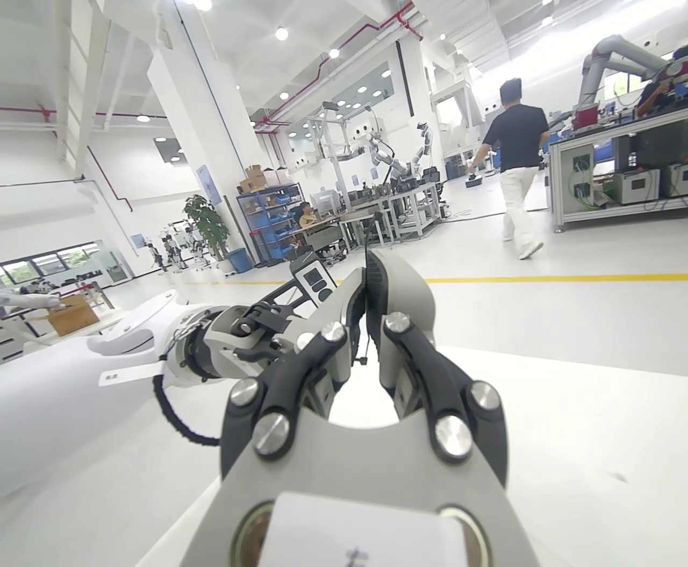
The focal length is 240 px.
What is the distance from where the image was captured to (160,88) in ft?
14.37

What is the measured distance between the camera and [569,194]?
2.52 meters

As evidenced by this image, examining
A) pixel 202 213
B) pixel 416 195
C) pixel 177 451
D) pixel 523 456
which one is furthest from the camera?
pixel 202 213

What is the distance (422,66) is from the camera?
555.5cm

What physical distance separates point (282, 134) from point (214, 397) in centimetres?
699.0

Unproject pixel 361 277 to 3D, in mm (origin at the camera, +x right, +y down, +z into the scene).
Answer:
(-2, 6, 125)

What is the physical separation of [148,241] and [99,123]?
2869 millimetres

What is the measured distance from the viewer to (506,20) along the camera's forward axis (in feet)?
16.73

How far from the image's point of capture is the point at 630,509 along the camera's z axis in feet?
0.80

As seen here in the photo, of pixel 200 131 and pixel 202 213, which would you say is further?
pixel 202 213

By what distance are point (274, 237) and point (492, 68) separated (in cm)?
656.1

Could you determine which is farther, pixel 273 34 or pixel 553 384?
pixel 273 34

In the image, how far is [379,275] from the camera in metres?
0.12

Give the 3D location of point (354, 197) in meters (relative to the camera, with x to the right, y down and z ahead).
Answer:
(-0.192, -1.272, 4.477)

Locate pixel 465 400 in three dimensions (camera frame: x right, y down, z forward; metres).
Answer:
(0.029, 0.038, 0.068)

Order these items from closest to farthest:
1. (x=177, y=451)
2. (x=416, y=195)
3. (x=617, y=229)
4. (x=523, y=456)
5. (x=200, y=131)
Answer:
(x=523, y=456) → (x=177, y=451) → (x=617, y=229) → (x=416, y=195) → (x=200, y=131)

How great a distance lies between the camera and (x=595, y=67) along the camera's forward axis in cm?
232.5

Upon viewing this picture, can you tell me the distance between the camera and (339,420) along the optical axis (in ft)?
1.44

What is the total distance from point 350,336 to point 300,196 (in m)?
5.64

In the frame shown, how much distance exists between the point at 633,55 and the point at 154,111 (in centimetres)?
861.8

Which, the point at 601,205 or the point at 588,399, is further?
the point at 601,205

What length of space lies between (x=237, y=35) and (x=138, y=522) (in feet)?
23.51

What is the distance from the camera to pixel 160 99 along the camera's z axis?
14.808ft
